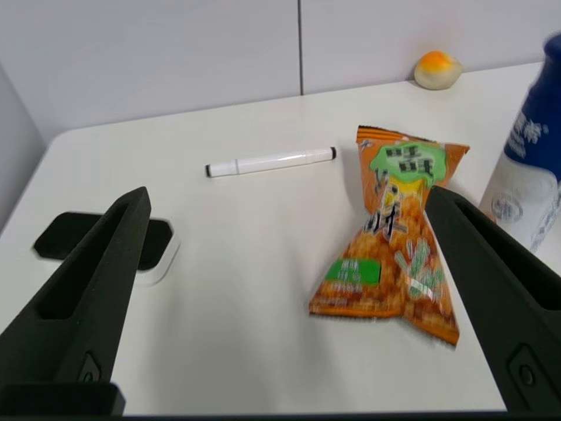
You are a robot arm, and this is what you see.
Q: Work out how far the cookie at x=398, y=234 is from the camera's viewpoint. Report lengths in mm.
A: 273 mm or so.
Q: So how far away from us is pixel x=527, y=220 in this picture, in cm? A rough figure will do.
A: Close to 28 cm.
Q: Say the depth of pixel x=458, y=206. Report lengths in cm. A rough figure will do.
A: It's about 11 cm away.
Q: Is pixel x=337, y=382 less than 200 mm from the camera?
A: no
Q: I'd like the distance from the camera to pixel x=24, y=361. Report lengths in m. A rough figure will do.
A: Roughly 0.06 m from the viewpoint.
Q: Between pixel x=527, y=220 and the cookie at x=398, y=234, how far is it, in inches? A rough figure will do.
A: Roughly 4 in.
